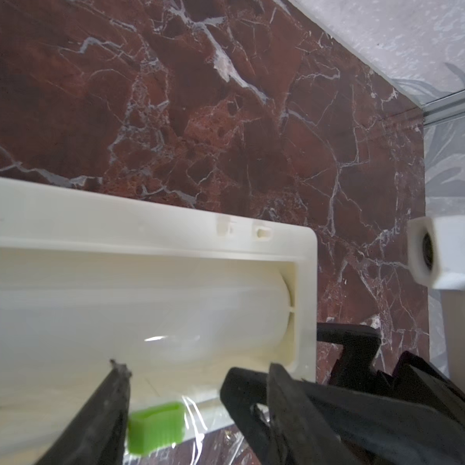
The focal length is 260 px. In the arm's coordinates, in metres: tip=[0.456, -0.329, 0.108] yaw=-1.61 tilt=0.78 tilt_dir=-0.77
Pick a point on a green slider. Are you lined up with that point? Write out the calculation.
Green slider: pixel (156, 427)
Spot straight below the gripper: (121, 324)
Error right in the image ≈ -0.012 m (measured in the arm's xy plane; from this camera angle, the point appears right of the landing spot)
Error up in the image ≈ -0.016 m
Image right, in the arm's axes = (cos(yaw), sin(yaw)) = (cos(-1.61), sin(-1.61)) = (-0.039, -0.999)
Image up, in the arm's axes = (-sin(yaw), cos(yaw)) = (0.999, -0.039)
Move = error right · image right + error up · image up = -0.012 · (-0.039, -0.999) + (-0.016) · (0.999, -0.039) = (-0.016, 0.013) m
Goal = tip + move = (0.456, -0.329) + (-0.016, 0.013) = (0.440, -0.316) m
Length of the move = √((-0.016)² + 0.013²) = 0.021 m
Lined up (within 0.02 m)? 0.021 ≥ 0.02, so no
